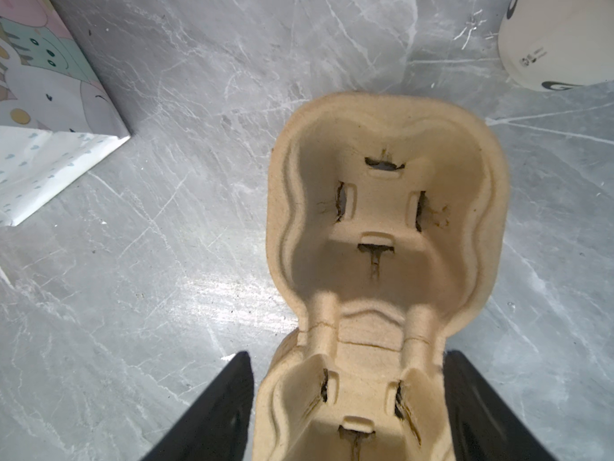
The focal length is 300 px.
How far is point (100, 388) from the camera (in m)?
0.223
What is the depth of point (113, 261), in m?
0.214
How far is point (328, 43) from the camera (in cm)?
19.4
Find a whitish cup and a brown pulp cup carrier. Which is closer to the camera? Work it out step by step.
Whitish cup: pixel (579, 28), depth ~ 11.8 cm
Brown pulp cup carrier: pixel (386, 215), depth ~ 17.4 cm
Depths: 11.8 < 17.4
Answer: whitish cup
